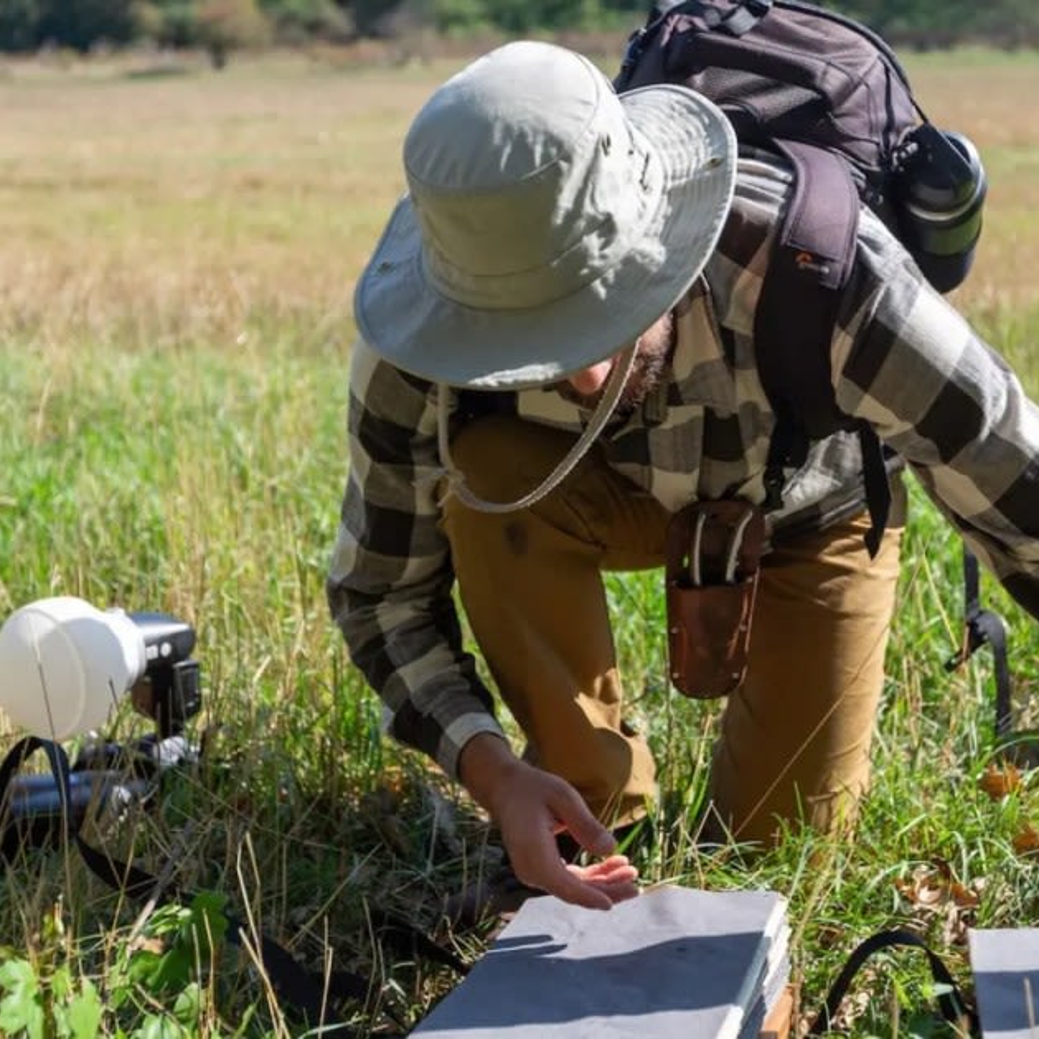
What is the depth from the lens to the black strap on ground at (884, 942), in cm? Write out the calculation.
Edges: (811, 1026), (978, 1030)
True size across the line of sight ≈ 23.1 cm
Size in pixels = sqrt((978 - 811)^2 + (1030 - 1026)^2) = 167 px
Focal length ≈ 2070 px
Depth = focal length * true size / size in pixels = 2070 * 23.1 / 167 = 286.3 cm
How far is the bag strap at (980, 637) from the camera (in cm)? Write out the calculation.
Edges: (963, 549), (1001, 740)
True size across the line of sight ≈ 37.3 cm
Size in pixels = sqrt((1001 - 963)^2 + (740 - 549)^2) = 195 px
Depth = focal length * true size / size in pixels = 2070 * 37.3 / 195 = 396.0 cm
